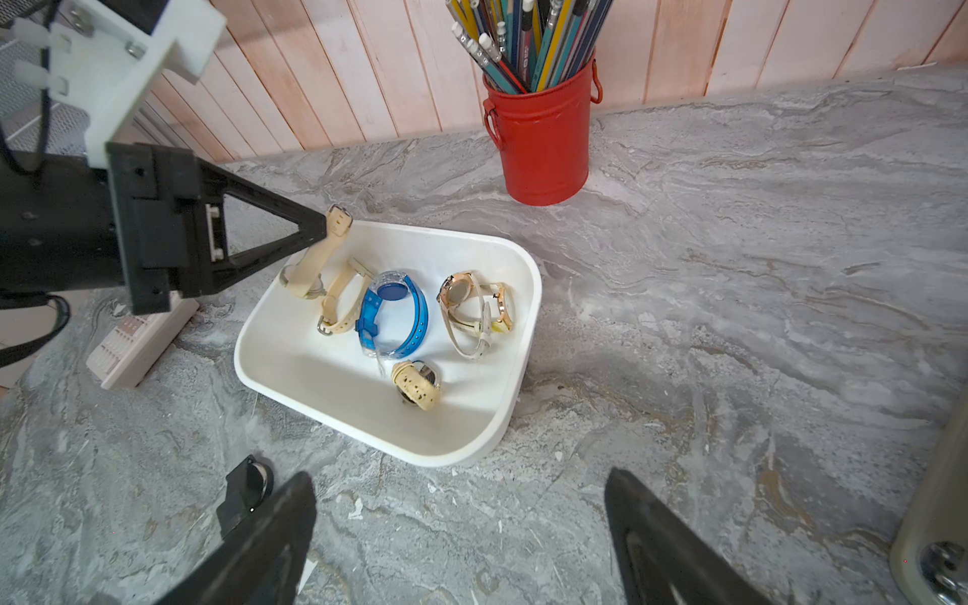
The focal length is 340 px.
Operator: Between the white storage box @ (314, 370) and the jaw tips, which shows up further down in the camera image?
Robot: the jaw tips
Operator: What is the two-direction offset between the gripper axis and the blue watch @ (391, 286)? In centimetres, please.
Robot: left by 7.3 cm and down by 4.9 cm
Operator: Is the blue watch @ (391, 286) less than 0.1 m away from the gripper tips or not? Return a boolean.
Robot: false
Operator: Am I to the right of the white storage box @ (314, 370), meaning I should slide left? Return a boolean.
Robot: true
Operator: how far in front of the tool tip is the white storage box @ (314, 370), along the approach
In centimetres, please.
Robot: approx. 20.5 cm
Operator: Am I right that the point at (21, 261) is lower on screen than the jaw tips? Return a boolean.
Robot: false
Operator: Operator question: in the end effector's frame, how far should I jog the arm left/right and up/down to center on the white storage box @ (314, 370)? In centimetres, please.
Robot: left by 15.0 cm and down by 12.0 cm
